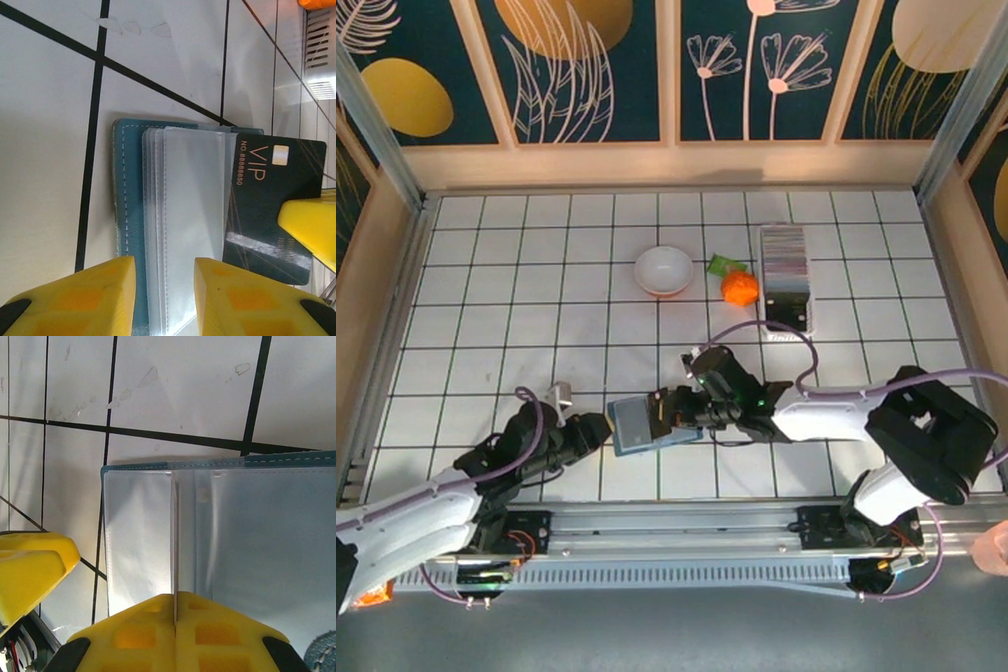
Are my fingertips within 20 cm of the black VIP credit card at [272, 203]?
Answer: yes
